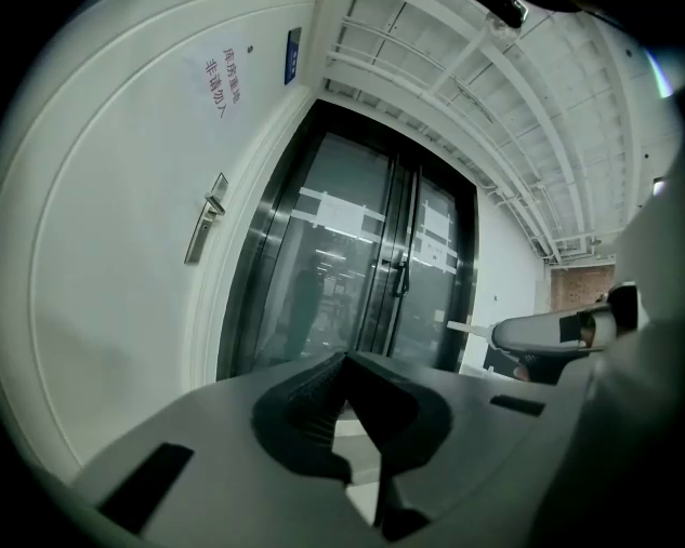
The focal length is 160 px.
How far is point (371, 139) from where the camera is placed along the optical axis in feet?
3.896

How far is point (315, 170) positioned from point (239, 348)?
1281mm

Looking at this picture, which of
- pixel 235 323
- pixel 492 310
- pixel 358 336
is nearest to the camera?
pixel 235 323

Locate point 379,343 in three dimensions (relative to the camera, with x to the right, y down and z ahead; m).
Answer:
(0.258, 0.489, 1.081)

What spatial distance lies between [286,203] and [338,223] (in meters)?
0.364

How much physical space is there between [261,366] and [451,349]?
1.570 m

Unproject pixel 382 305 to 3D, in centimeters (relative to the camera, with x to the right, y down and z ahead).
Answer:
(27.8, 21.9, 110.4)

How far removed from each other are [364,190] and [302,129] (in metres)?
0.641

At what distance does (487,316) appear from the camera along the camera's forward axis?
1.298 m

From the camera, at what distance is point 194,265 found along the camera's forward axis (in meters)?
0.455

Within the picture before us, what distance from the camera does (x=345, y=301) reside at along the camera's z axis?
1044 millimetres

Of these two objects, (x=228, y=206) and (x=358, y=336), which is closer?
(x=228, y=206)

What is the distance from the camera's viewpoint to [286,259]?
966 millimetres

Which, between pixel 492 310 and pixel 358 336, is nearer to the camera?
pixel 358 336

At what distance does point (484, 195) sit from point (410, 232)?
131.4 cm

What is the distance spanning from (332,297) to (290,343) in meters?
0.389

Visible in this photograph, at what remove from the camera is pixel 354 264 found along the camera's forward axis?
1074 millimetres

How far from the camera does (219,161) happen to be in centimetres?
40.2

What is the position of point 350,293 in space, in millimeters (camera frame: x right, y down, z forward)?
(49, 128, 1055)

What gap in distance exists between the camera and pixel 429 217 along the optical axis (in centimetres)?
129.4

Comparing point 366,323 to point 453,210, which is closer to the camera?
point 366,323

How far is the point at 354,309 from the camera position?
41.57 inches

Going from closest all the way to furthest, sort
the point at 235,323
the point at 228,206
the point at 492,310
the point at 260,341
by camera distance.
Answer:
the point at 228,206 < the point at 235,323 < the point at 260,341 < the point at 492,310
